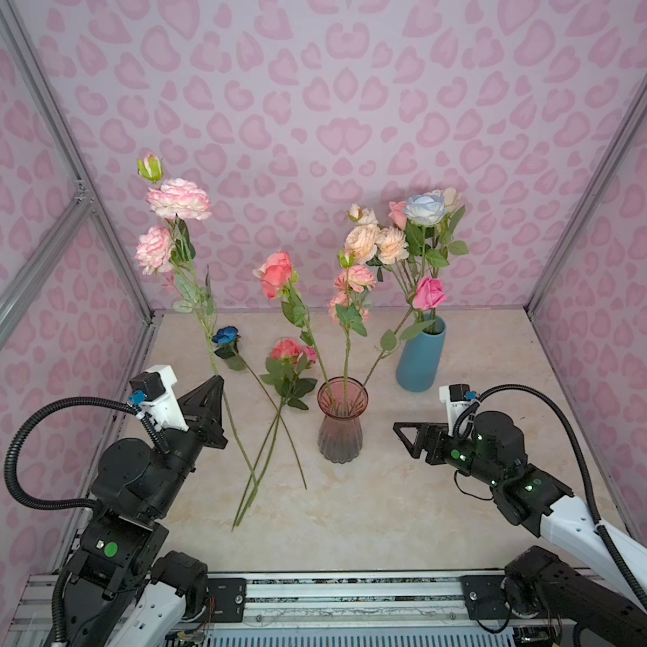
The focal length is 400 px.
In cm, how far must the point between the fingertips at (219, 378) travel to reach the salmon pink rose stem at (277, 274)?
20.5
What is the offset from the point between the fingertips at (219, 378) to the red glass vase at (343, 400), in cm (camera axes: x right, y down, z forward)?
20.6, 6.2, 19.7
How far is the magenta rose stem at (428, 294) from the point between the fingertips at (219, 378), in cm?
35.8
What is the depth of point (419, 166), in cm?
94.4
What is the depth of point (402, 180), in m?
0.969
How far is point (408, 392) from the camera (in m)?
1.043
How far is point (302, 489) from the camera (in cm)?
88.6
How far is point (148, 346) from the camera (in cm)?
118.0
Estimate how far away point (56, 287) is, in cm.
87.4
